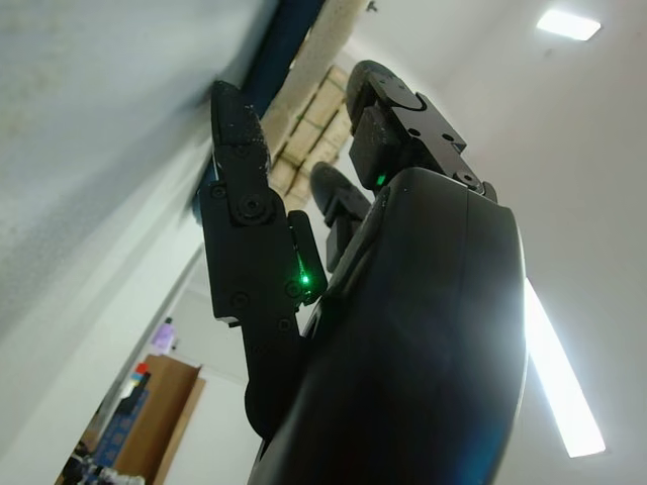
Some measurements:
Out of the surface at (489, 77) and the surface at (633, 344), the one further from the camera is the surface at (489, 77).
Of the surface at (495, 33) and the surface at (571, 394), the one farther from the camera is the surface at (495, 33).
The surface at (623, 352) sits 5.1 feet from the camera.
